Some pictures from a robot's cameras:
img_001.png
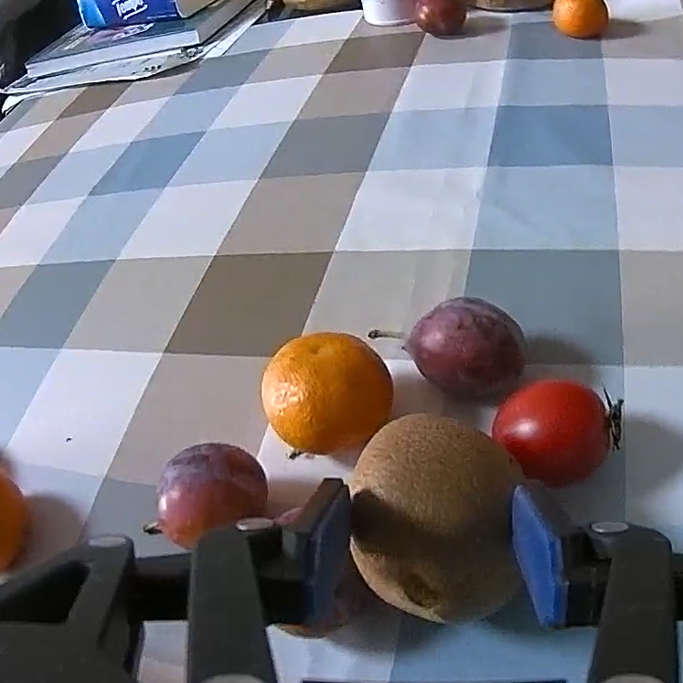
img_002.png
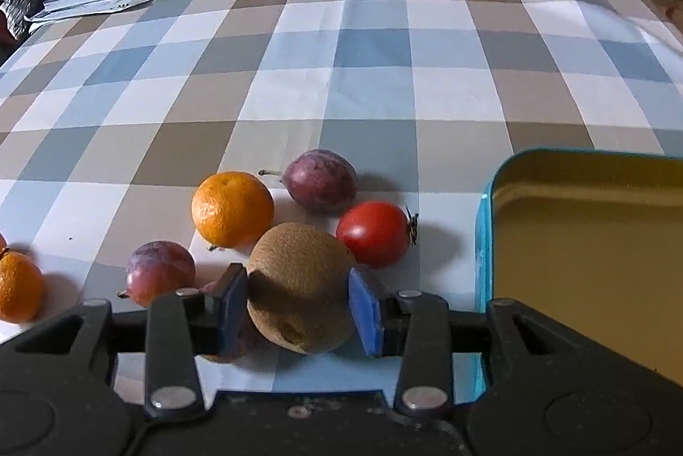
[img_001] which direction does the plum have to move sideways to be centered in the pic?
right

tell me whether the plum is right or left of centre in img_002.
left

